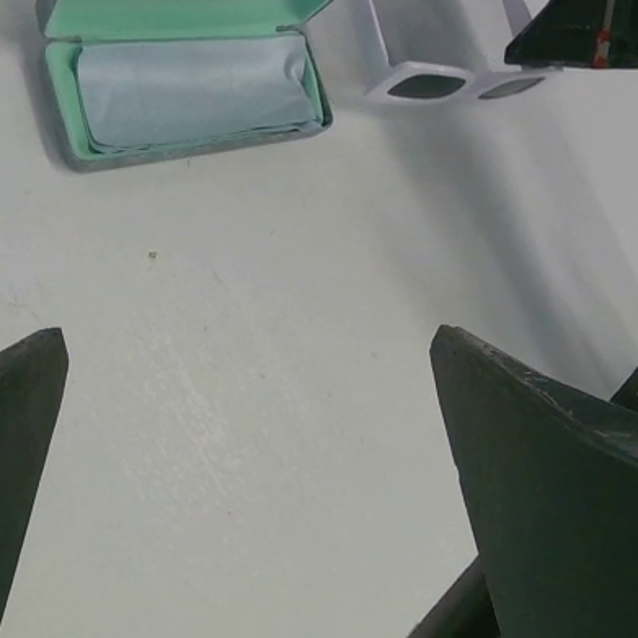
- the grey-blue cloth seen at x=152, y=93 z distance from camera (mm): 346
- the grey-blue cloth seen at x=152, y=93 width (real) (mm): 58
